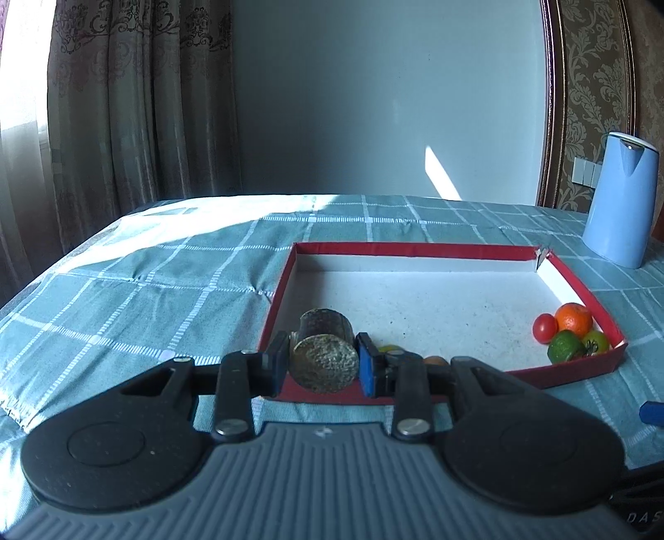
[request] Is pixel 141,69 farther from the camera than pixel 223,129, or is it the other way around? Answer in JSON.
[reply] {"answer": "pixel 223,129"}
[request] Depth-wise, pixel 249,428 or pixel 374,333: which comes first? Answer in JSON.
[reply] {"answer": "pixel 249,428"}
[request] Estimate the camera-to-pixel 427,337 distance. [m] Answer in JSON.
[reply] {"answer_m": 0.244}
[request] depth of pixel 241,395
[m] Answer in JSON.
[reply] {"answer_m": 0.074}
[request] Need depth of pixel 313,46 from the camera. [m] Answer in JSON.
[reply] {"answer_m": 0.960}
